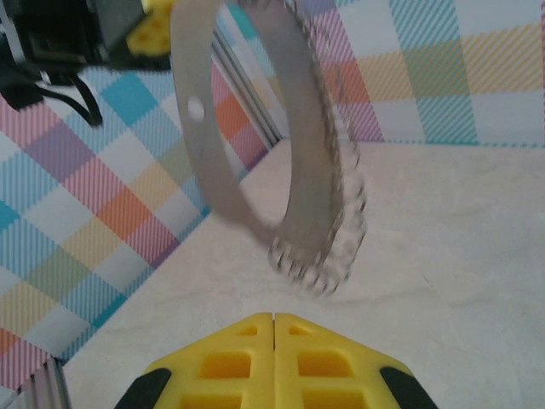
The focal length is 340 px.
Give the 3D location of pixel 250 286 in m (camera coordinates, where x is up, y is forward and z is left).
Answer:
(-0.133, 0.549, 0.029)

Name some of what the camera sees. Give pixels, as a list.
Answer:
- keyring [319, 196]

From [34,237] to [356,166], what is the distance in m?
0.63

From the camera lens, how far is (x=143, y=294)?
2.260 feet

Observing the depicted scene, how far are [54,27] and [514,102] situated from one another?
542mm

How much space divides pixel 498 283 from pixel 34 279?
0.77 meters

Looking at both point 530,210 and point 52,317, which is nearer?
point 530,210

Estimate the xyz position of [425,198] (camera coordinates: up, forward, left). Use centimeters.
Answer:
(1.1, 50.0, -23.5)

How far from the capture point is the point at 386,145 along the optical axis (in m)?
0.65

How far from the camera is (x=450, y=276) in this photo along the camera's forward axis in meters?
0.40

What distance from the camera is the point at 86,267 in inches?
27.63

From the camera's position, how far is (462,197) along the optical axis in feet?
1.53

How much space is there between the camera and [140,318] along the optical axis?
63.4 cm

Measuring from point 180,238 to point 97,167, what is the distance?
0.834ft

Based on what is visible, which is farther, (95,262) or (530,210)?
(95,262)

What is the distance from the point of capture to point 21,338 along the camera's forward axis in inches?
25.68

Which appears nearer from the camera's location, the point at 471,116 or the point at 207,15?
the point at 207,15

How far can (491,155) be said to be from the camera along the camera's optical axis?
0.49 meters
